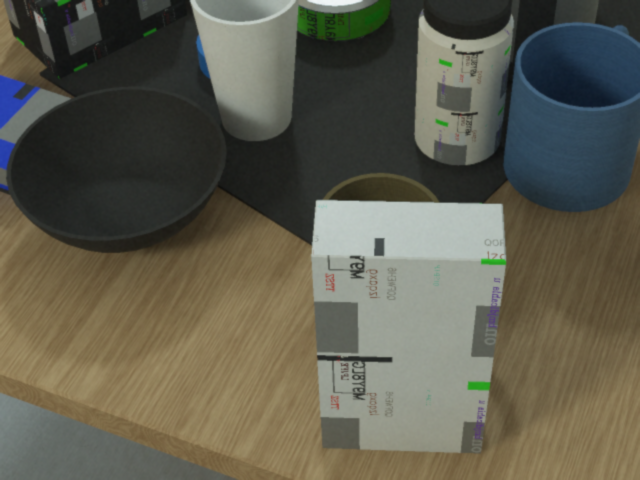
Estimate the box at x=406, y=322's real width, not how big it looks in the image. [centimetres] Something like 9.0cm.
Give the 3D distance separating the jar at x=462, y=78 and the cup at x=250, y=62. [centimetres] Approximately 14.0cm.
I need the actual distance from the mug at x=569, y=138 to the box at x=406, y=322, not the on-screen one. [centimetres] That's roughly 22.1cm.
